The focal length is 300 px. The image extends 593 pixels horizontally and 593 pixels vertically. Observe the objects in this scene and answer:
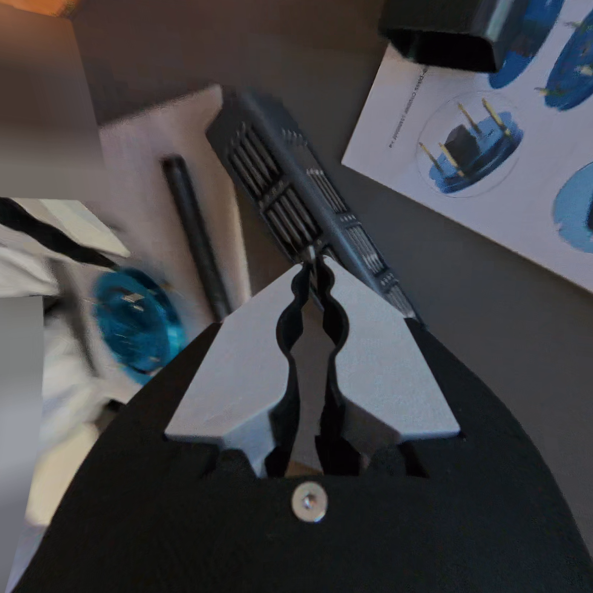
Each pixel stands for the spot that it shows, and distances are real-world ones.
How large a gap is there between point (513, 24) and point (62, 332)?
526mm

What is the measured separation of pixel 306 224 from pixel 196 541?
135 millimetres

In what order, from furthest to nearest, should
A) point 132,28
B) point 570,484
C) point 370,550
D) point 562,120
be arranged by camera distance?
1. point 132,28
2. point 570,484
3. point 562,120
4. point 370,550

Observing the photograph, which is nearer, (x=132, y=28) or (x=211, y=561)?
(x=211, y=561)

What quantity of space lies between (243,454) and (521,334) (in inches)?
6.19

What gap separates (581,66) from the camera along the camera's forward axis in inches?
4.30

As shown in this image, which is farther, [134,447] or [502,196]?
[502,196]

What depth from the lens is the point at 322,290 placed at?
0.13 metres

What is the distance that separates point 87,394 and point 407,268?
0.47 m

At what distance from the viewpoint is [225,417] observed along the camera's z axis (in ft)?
0.23

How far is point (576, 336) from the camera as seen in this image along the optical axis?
0.459 ft

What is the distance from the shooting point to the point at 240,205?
22.3 centimetres

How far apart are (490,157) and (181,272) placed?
9.50 inches

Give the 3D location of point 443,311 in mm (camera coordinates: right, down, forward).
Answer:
(85, 8, 170)

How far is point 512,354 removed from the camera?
0.16 meters

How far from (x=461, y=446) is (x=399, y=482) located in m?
0.02

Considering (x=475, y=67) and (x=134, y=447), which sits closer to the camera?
(x=134, y=447)

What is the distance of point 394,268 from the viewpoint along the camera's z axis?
178mm

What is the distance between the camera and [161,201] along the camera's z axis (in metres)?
0.26

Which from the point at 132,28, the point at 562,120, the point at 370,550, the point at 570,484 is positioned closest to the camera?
the point at 370,550

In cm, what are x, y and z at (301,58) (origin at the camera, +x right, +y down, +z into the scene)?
(0.3, -13.5, 16.9)

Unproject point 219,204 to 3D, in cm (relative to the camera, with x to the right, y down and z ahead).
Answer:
(-5.6, -6.9, 23.0)

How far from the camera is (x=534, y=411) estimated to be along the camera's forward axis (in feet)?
0.53
